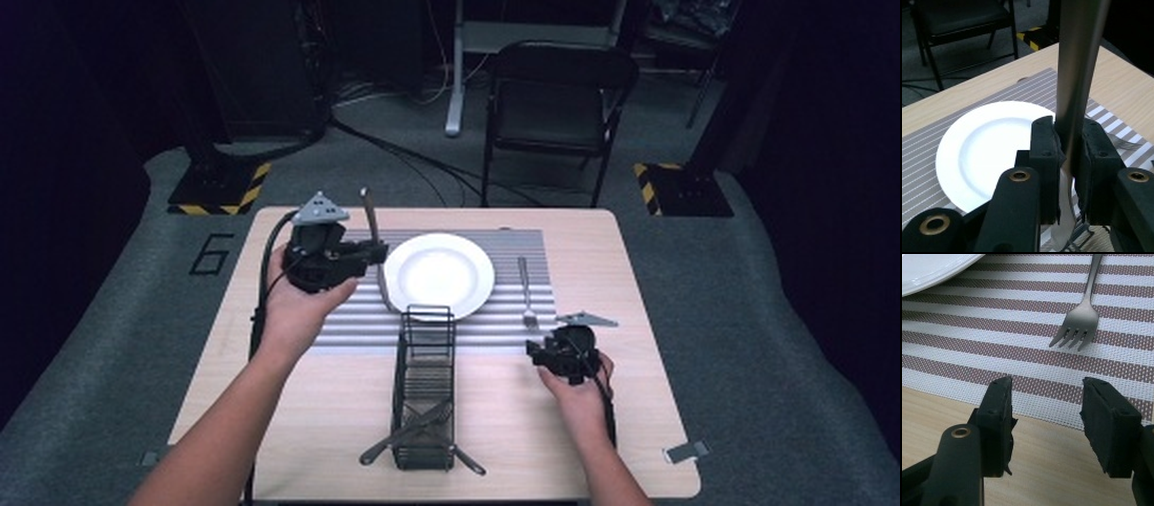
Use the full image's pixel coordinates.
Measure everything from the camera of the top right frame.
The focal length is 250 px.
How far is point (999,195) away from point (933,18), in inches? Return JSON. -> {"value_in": 47.0}
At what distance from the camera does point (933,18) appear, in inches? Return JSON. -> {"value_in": 42.7}
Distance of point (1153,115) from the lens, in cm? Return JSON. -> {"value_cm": 47.6}
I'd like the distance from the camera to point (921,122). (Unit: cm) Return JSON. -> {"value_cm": 44.9}
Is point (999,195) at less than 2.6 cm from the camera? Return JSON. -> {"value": false}
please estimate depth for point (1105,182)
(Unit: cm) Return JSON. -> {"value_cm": 7.7}
